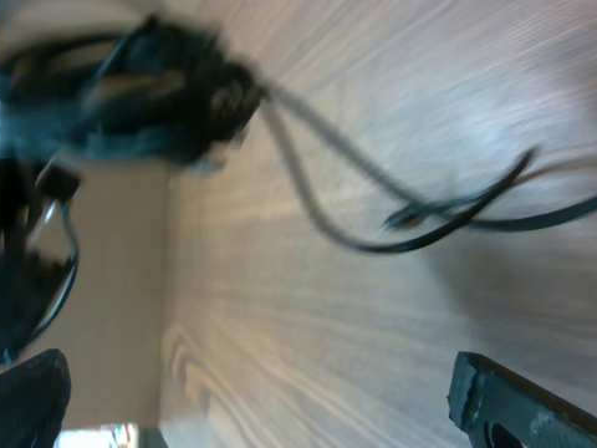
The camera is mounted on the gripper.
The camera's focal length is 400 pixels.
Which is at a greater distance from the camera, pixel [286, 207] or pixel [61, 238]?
pixel [61, 238]
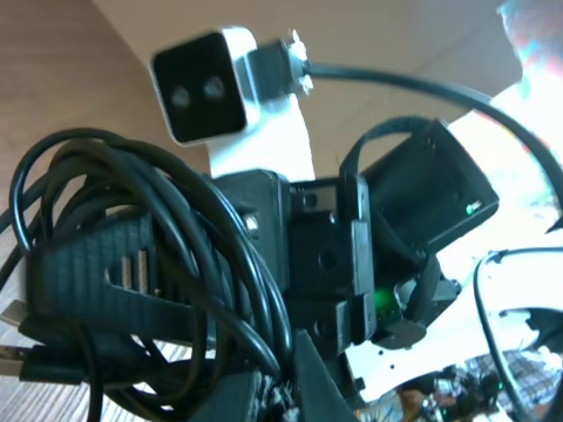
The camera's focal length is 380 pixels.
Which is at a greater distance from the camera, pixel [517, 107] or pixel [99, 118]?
pixel [517, 107]
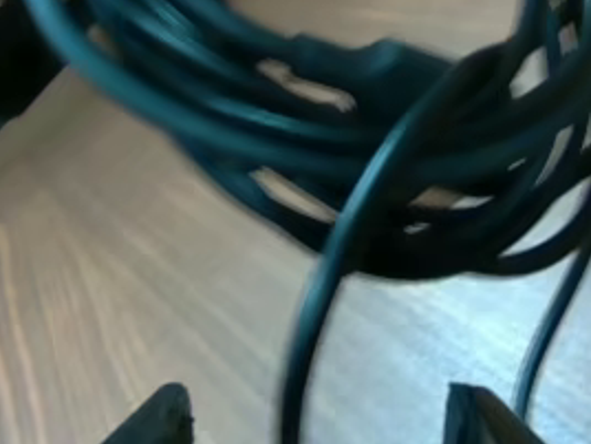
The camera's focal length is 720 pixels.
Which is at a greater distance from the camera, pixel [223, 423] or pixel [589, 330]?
pixel [223, 423]
